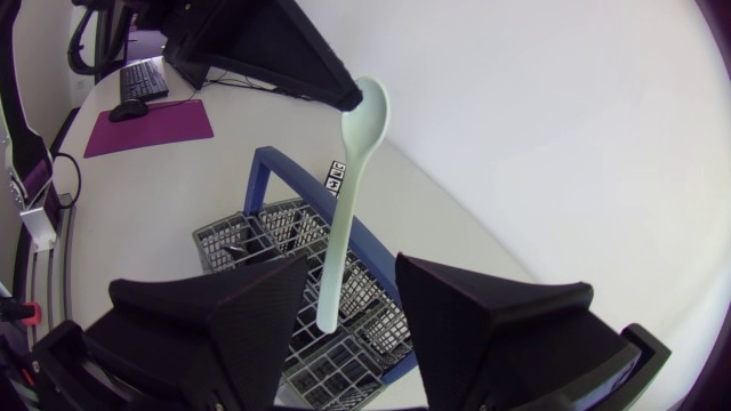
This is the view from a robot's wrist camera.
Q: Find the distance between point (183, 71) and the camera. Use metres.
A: 0.754 metres
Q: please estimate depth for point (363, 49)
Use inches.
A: 34.6 inches
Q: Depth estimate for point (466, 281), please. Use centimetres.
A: 6.6 centimetres
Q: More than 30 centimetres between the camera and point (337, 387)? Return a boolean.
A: false
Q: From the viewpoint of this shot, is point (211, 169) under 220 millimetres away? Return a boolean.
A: false
